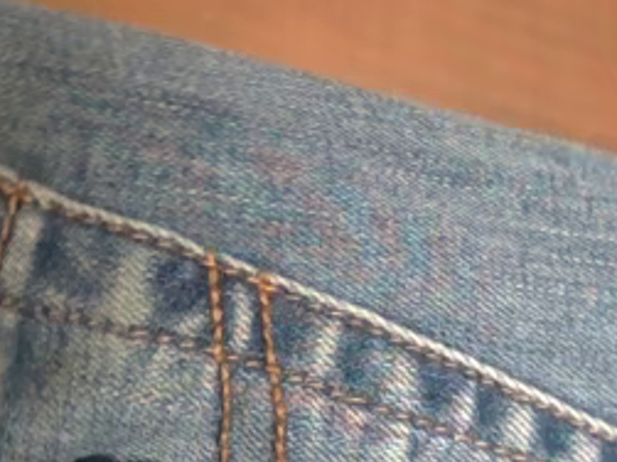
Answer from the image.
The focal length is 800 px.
**Question:** please estimate depth for point (x=202, y=28)
Answer in mm. Reply in plain English.
**Answer:** That's 112 millimeters.

**Question:** In this picture, how far from the camera is point (x=510, y=246) (mm)? Reply in plain English.
**Answer:** Roughly 122 millimeters from the viewpoint.

**Question:** How far away from the viewer does point (x=421, y=190) sit (mm)? Reply in plain English.
**Answer:** Somewhere near 119 millimeters.

**Question:** Give the depth of point (x=512, y=43) relative to the camera. Answer in mm. Reply in plain English.
**Answer:** Estimated at 130 millimeters.

**Question:** Could you estimate how far point (x=220, y=423) is from the camera (mm)? Reply in plain English.
**Answer:** About 102 millimeters from the camera.

